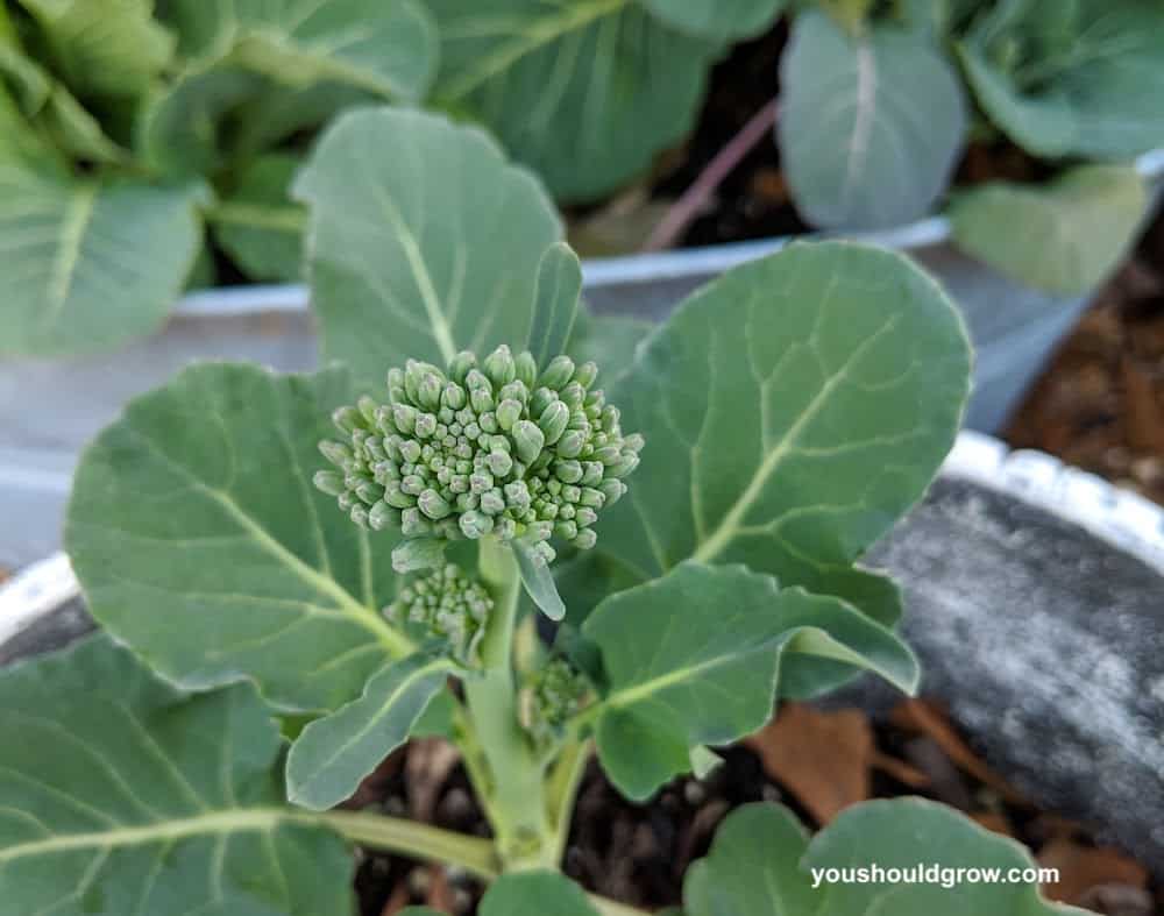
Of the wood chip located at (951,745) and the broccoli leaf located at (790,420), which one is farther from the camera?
wood chip
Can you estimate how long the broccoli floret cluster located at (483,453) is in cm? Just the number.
5.3
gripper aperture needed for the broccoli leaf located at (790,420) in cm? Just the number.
7.3
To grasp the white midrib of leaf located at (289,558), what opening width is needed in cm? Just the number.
0.3
